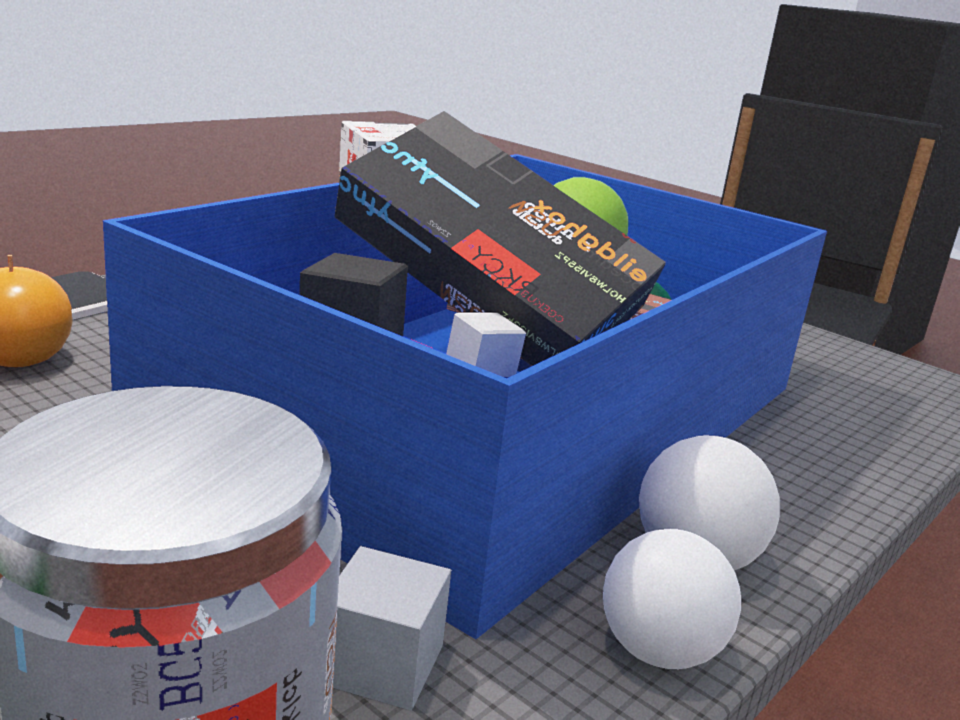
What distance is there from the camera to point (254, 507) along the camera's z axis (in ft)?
0.681

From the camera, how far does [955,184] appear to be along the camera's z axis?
114.96 inches

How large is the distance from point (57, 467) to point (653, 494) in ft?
0.966

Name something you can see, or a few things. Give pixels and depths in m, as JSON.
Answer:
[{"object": "cube", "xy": [487, 342], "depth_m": 0.471}, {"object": "block", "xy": [389, 626], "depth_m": 0.346}]

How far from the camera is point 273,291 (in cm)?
42.0

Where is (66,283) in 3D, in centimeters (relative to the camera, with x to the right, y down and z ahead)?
(-31.1, -5.8, 70.6)

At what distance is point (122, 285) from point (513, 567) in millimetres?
254

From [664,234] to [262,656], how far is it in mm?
559

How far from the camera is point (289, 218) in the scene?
1.925 feet

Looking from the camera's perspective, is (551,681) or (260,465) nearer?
(260,465)

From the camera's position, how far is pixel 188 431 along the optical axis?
0.772 feet

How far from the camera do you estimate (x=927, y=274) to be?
9.958 feet

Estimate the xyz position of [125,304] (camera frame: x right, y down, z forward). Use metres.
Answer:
(-0.187, -0.029, 0.494)

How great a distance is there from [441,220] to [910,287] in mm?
2788

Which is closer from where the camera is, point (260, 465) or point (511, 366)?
point (260, 465)

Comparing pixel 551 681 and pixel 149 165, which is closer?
pixel 551 681

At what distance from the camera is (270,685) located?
0.214m

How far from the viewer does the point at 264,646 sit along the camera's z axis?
208 mm
